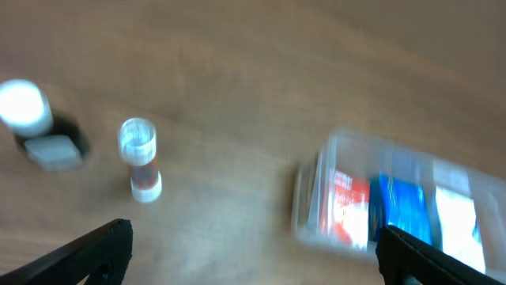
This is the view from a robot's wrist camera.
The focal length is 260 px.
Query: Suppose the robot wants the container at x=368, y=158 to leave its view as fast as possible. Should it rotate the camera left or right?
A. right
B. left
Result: B.
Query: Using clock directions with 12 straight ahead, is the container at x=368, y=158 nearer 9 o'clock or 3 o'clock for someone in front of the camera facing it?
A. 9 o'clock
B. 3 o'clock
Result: A.
